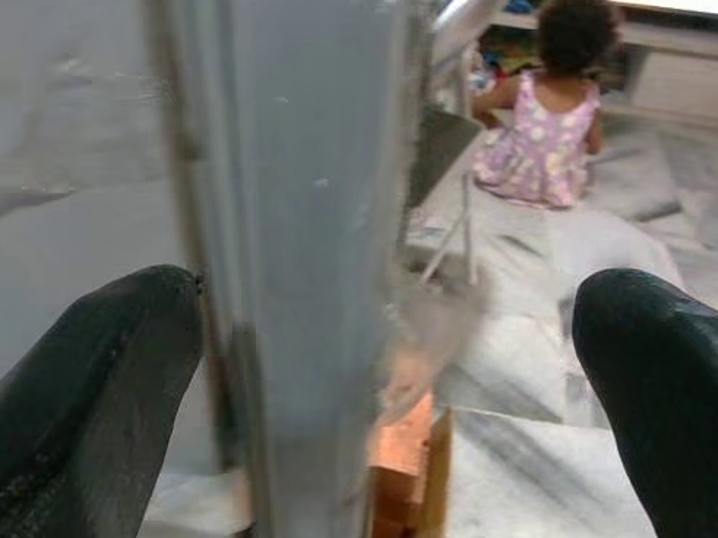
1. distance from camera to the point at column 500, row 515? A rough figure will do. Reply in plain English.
It's roughly 92 cm from the lens.
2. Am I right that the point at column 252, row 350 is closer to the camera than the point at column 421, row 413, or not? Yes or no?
yes
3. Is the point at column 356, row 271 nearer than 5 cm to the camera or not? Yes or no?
no
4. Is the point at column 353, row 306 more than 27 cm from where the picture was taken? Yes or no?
no
